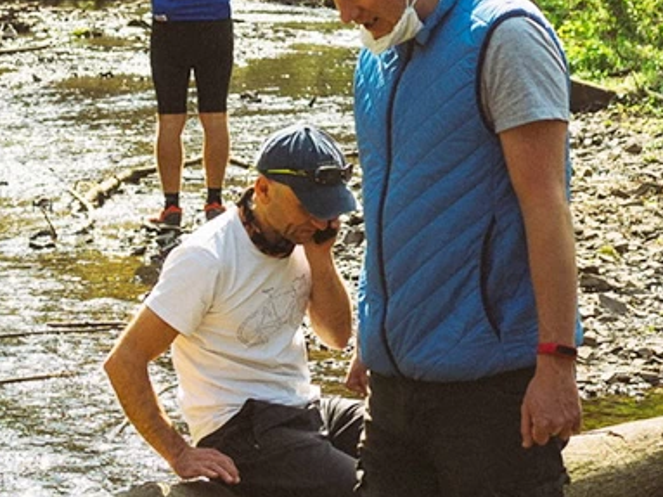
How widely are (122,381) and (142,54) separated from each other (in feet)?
49.9

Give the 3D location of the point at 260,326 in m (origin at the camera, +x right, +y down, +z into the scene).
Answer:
(-0.20, 0.22, 4.95)

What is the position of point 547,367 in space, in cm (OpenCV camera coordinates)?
(45, 25, 359)

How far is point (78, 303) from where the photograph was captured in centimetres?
932

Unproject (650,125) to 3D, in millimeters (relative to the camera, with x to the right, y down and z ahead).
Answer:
(2503, -967, 13468)

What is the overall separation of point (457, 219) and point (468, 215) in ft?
0.08

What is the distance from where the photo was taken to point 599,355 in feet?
27.5

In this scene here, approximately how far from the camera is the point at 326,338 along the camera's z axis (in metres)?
5.08

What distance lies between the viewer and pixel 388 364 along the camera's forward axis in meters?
3.89

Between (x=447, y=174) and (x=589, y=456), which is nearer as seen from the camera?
(x=447, y=174)

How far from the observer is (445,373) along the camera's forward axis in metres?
3.74

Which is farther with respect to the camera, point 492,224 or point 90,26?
point 90,26

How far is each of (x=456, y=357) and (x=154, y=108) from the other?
12726mm

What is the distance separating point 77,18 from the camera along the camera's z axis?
22782 millimetres

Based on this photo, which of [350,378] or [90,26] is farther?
[90,26]

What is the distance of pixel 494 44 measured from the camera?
3.62 m

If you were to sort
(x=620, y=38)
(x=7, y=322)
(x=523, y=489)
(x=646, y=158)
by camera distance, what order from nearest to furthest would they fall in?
(x=523, y=489) → (x=7, y=322) → (x=646, y=158) → (x=620, y=38)

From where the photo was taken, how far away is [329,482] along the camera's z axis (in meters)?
4.90

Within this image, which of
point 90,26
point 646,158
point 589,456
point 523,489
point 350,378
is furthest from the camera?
point 90,26

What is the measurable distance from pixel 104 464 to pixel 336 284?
2.17 meters

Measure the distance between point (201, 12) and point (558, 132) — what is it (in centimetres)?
728

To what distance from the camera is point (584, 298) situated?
933cm

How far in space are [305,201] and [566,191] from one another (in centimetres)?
112
